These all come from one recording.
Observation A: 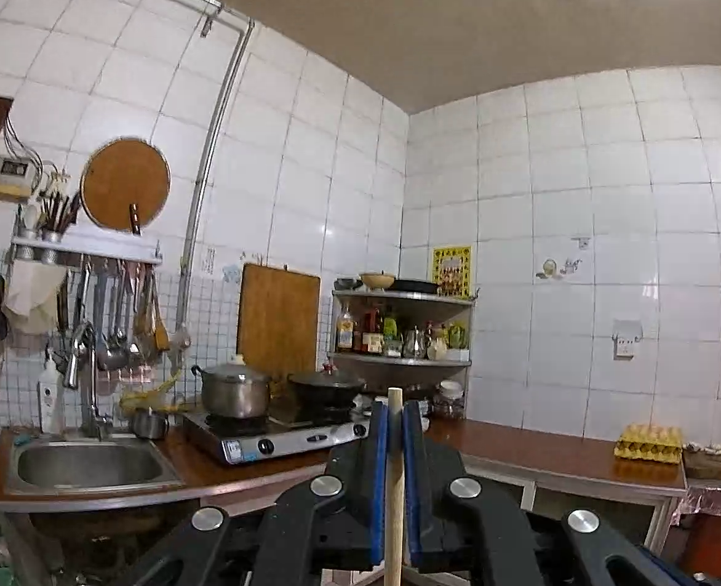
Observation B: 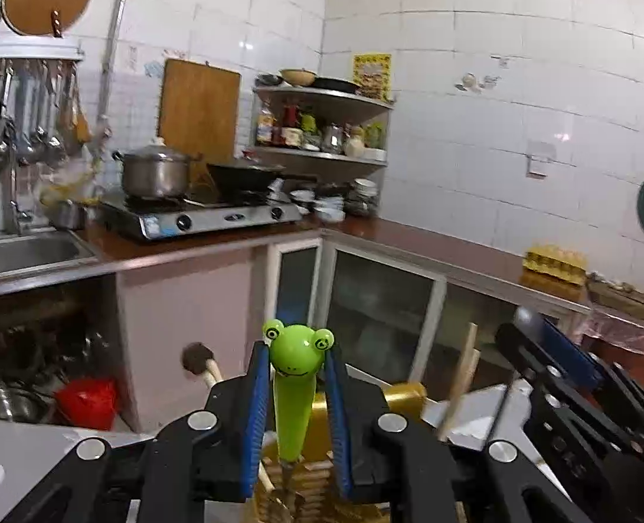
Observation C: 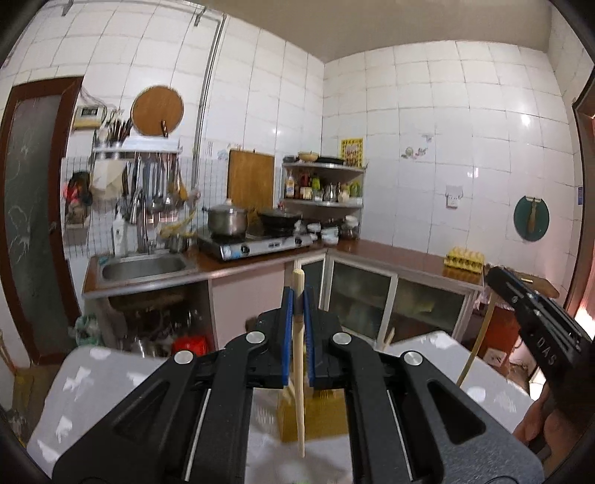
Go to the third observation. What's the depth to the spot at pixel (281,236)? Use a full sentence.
From the lens, the spot at pixel (281,236) is about 5.0 feet away.
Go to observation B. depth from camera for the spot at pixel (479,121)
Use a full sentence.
The distance between the lens and the spot at pixel (479,121) is 5.3 feet.
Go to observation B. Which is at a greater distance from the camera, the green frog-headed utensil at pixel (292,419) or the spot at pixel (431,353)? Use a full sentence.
Between the green frog-headed utensil at pixel (292,419) and the spot at pixel (431,353), the object deeper in the scene is the spot at pixel (431,353).
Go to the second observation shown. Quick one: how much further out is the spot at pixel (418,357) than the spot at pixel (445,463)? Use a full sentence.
From the camera, the spot at pixel (418,357) is more distant than the spot at pixel (445,463) by 4.3 feet.
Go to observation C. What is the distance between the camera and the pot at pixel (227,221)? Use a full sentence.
Seen from the camera, the pot at pixel (227,221) lies at a depth of 4.2 feet.
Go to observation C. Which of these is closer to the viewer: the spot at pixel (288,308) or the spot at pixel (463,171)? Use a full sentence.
Measured from the camera, the closer of the spot at pixel (288,308) and the spot at pixel (463,171) is the spot at pixel (288,308).
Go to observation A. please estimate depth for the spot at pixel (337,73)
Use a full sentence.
The estimated depth of the spot at pixel (337,73) from the camera is 6.6 feet.
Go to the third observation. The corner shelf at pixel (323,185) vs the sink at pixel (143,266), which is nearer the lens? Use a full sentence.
Comparing the corner shelf at pixel (323,185) and the sink at pixel (143,266), the smaller distance from the camera belongs to the sink.
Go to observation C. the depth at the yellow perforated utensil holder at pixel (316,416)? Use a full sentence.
The depth of the yellow perforated utensil holder at pixel (316,416) is 0.8 feet.
